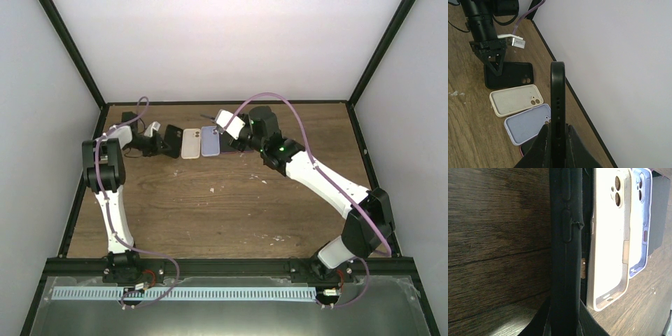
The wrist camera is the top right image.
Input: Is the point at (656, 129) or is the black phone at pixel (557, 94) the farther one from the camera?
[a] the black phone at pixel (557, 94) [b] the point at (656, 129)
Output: b
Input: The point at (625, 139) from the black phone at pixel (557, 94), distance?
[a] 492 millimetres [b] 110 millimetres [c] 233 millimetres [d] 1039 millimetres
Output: a
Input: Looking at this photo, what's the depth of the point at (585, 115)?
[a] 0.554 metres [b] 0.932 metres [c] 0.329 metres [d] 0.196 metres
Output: a
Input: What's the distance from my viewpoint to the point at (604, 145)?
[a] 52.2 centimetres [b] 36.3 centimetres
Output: a
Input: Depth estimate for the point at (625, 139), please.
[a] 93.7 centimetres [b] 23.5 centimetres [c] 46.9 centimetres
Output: c
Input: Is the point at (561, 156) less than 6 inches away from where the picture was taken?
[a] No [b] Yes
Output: b
